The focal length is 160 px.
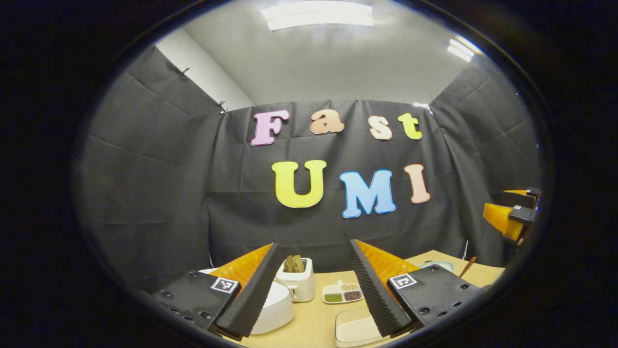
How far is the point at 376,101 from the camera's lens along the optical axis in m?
1.10

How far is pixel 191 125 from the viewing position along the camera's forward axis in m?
0.84

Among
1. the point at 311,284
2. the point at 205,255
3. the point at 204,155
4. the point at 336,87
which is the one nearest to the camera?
the point at 311,284

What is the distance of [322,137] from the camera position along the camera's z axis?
1055 mm

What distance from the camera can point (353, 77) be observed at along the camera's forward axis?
6.617 ft

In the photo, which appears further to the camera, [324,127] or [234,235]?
[324,127]

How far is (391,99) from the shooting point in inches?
95.14

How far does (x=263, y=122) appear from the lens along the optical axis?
1.15 metres

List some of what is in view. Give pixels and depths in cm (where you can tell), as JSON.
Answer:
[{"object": "white toaster", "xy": [297, 285], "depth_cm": 42.5}, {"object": "white rice cooker", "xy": [272, 309]}]

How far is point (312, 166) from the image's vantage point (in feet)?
3.22

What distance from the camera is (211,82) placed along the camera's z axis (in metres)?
1.48

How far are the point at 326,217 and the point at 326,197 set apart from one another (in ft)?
0.45

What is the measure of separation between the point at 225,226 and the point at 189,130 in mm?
835

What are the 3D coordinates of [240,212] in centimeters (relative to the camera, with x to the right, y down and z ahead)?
(-46.6, 27.6, 92.1)

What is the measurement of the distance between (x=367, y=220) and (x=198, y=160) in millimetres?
1269

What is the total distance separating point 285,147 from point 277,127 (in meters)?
0.22

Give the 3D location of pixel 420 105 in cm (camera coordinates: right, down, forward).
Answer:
(103.8, -76.3, 103.0)

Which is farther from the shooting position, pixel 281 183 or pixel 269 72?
pixel 269 72
